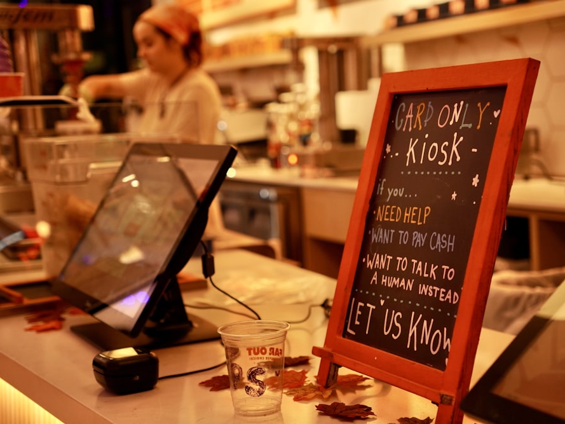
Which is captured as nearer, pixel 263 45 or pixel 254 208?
pixel 254 208

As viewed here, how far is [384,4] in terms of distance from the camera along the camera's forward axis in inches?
171

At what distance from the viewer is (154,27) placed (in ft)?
11.3

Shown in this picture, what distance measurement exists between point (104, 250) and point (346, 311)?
58 cm

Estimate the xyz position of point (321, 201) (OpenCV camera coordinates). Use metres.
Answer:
(0.18, -0.05, 3.75)

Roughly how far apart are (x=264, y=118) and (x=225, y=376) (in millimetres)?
4212

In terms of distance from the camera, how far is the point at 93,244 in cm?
153

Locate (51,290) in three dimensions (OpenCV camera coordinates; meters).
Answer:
(-0.47, 0.16, 1.63)

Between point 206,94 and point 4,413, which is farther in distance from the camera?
point 206,94

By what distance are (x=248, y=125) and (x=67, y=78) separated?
2.74 meters

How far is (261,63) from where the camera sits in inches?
208

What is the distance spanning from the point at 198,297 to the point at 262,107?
395 centimetres

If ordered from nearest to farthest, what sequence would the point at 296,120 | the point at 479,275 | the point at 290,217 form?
the point at 479,275
the point at 290,217
the point at 296,120

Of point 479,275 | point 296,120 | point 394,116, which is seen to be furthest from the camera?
point 296,120

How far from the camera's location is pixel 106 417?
3.29ft

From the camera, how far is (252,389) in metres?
0.98

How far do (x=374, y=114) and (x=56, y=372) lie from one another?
608 millimetres

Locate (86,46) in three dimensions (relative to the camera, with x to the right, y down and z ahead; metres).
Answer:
(-2.16, -1.82, 8.86)

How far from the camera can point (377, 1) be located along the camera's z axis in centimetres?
441

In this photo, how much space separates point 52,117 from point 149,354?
0.85 m

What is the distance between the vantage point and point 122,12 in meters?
8.52

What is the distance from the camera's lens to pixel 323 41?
4.08 metres
